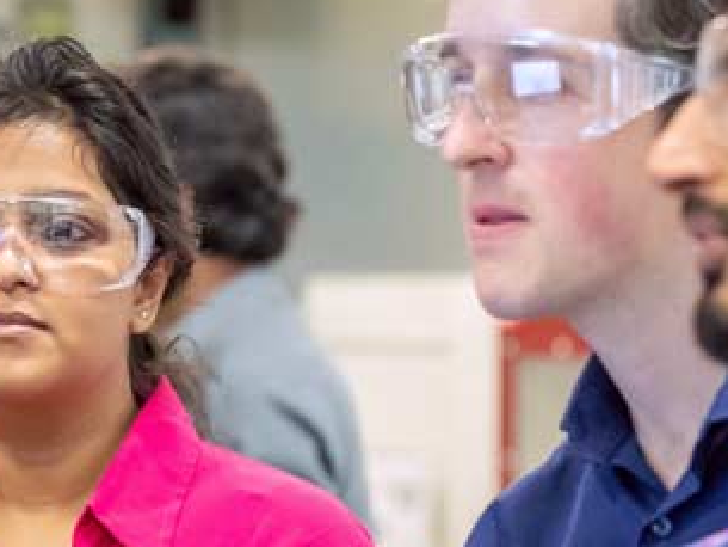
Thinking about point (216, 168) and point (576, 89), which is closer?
point (576, 89)

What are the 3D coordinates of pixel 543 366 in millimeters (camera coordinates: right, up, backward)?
(381, -198, -6055)

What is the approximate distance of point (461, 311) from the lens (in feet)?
20.5

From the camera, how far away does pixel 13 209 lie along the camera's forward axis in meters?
2.13

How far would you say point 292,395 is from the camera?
3.24m

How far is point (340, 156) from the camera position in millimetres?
7375

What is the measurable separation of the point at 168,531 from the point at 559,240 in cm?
39

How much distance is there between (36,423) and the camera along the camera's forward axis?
2.13m

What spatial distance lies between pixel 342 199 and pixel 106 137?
5.18 m

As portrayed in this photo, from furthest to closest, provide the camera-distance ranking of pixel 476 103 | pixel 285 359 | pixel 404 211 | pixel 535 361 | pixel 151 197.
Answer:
pixel 404 211 > pixel 535 361 > pixel 285 359 > pixel 151 197 > pixel 476 103

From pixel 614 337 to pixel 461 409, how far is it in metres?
4.33

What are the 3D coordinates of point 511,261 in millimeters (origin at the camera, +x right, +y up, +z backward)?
(95, 8, -1823)

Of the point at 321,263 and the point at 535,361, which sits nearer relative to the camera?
the point at 535,361

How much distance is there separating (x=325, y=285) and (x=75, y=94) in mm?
4294

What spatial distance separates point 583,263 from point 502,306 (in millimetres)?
60

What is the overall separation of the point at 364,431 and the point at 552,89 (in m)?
4.48

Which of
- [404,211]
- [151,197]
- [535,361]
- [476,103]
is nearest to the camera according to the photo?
[476,103]

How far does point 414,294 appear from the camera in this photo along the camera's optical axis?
6.33 metres

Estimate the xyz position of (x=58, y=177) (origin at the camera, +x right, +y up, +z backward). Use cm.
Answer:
(-23, 7, -215)

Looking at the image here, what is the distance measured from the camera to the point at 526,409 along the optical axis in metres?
6.10

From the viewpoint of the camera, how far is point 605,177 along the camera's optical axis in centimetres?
182

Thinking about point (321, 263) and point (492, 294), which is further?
point (321, 263)

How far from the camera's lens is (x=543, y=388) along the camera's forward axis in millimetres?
6074
